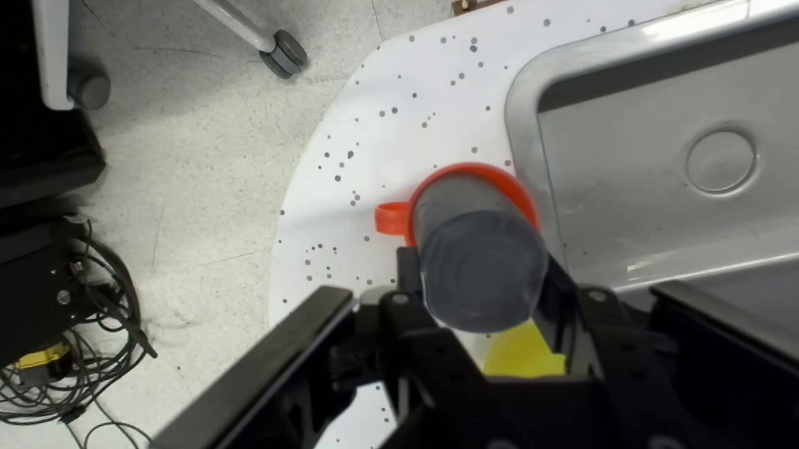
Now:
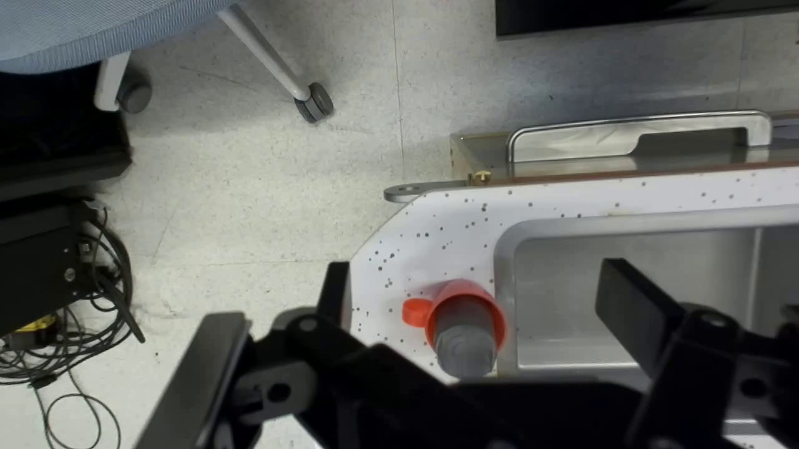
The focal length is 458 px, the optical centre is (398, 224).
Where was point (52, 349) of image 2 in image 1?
[74, 380]
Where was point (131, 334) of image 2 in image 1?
[145, 352]
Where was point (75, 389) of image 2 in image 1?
[105, 418]
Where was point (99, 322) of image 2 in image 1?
[113, 344]
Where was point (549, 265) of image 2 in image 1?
[594, 141]
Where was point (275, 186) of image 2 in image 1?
[262, 161]
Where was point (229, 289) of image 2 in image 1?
[237, 285]
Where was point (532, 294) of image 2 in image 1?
[575, 190]
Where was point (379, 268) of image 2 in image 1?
[336, 177]
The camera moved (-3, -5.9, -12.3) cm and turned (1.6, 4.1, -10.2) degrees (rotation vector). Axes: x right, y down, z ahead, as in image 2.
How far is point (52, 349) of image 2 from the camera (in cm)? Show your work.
Same point in image 1: (74, 380)
Lens distortion: small
Corrected for the turn = (74, 380) rotated by (-1.6, -4.1, 10.2) degrees = (-7, 337)
Disparity in x = -7 - 52 = -59 px
Pixels from centre = -7 - 398 = -405 px
Depth = (focal length · move right - pixels from centre · move ahead) / disparity = (458 · (-3) - (-405) · (-12.3)) / (-59) = (-1374 - 4981.5) / (-59) = -6355.5 / (-59) = 107.7 cm
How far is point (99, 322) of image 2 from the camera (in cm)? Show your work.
Same point in image 1: (113, 344)
Lens distortion: small
Corrected for the turn = (113, 344) rotated by (-1.6, -4.1, 10.2) degrees = (44, 306)
Disparity in x = 44 - 99 = -55 px
Pixels from centre = 44 - 398 = -354 px
Depth = (focal length · move right - pixels from centre · move ahead) / disparity = (458 · (-3) - (-354) · (-12.3)) / (-55) = (-1374 - 4354.2) / (-55) = -5728.2 / (-55) = 104.1 cm
